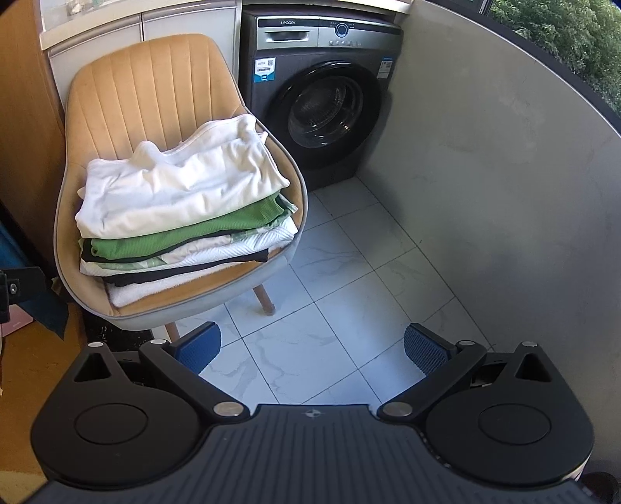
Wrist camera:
**Question:** depth of the point at [276, 163]
**Answer:** Roughly 0.600 metres

**Question:** From where the camera is, is the point at [228, 318] the more distant one compared to the point at [269, 209]?
**Answer:** Yes

**Question:** Checking: how far is the point at [132, 127] from the point at [266, 26]?
**Answer:** Roughly 0.451 metres

**Question:** Now find how far the point at [74, 266] is from the point at [276, 163].
**Answer:** Roughly 0.468 metres

**Question:** Estimate how far the point at [269, 209] lies from the point at [228, 318] in the physical scene.
**Answer:** Roughly 0.622 metres

